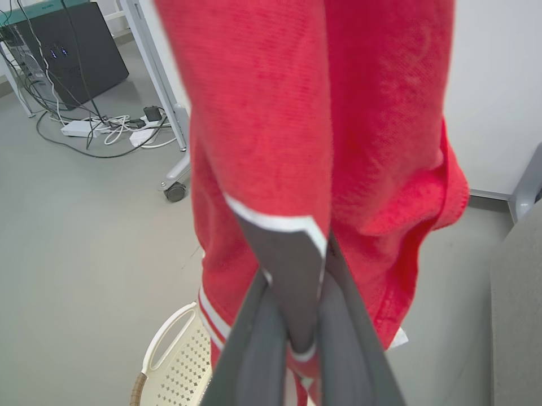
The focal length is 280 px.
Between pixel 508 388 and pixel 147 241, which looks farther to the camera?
pixel 147 241

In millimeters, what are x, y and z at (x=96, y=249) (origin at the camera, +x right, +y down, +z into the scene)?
(-482, 129, 818)

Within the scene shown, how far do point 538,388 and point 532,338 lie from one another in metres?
0.055

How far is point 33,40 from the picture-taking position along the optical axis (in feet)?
4.730

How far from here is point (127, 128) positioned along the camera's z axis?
4.310 feet

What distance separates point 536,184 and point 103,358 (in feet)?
3.318

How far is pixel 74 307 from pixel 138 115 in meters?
1.102

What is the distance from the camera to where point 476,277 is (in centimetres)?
55.2

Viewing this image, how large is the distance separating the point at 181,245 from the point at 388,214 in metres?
0.744

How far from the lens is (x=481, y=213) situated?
66.3 centimetres

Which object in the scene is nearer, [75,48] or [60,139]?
[60,139]

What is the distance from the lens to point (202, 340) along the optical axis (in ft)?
1.637

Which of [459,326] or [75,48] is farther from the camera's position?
[75,48]

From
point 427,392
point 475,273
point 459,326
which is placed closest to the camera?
point 427,392

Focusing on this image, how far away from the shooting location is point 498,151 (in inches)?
21.54

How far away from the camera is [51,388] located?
55.6 cm

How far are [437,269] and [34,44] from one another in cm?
202.6

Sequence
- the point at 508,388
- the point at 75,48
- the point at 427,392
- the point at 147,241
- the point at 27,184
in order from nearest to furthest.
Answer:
the point at 508,388 < the point at 427,392 < the point at 147,241 < the point at 27,184 < the point at 75,48

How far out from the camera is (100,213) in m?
0.930

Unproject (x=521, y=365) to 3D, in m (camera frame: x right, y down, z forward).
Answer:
(0.286, 0.188, 0.274)

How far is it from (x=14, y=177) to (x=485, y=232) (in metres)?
1.679

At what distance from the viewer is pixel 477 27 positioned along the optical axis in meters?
0.428

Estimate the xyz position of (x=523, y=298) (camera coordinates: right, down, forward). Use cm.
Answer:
(32.2, 12.3, 30.9)
